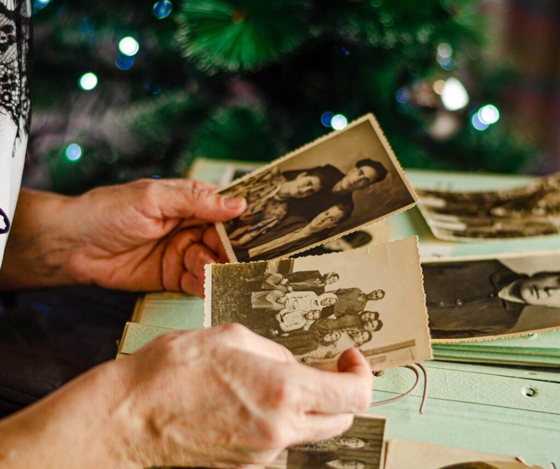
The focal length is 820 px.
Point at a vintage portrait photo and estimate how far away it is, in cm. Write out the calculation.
Pixel: (328, 304)
Edges: (206, 295), (424, 310)
Span in pixels = sqrt((424 - 206)^2 + (310 - 295)^2) = 219 px
Actual span: about 12.5 cm
Distance from the camera = focal length * actual span / span in pixels = 820 * 12.5 / 219 = 46.8 cm
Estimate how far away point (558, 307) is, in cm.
50.5
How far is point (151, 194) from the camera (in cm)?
53.6
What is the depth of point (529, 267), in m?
0.534
